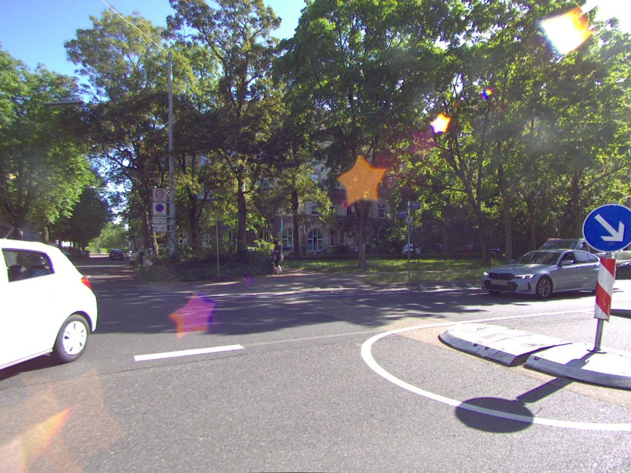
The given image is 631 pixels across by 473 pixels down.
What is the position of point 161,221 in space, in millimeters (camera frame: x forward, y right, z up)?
(17272, -7006, 654)

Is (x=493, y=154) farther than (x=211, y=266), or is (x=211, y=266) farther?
(x=211, y=266)

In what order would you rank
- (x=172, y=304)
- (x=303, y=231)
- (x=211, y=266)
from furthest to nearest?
1. (x=303, y=231)
2. (x=211, y=266)
3. (x=172, y=304)

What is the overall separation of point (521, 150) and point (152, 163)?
1755cm

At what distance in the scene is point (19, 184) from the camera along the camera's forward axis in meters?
27.5

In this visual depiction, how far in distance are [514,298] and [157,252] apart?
17.6 metres

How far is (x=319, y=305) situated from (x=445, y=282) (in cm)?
868

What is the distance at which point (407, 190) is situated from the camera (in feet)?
112

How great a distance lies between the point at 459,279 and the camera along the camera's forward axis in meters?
18.0

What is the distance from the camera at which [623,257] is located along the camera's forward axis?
21.5 m

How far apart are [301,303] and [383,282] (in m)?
7.44

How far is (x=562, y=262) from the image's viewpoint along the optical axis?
12.5 m

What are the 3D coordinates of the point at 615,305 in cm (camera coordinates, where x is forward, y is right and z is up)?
(886, 658, -146)

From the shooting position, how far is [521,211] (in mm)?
35864

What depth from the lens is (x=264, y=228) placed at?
2258 inches

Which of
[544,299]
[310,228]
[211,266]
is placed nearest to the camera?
[544,299]

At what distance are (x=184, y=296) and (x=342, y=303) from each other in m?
4.42

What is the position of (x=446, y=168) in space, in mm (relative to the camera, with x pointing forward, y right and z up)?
(33175, 10909, 5495)

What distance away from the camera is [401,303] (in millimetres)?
9519

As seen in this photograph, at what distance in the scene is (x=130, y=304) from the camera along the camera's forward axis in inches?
348

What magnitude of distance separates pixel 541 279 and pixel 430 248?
25034 mm

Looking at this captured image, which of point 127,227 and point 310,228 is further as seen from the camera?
point 310,228

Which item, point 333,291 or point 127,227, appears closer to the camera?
point 333,291
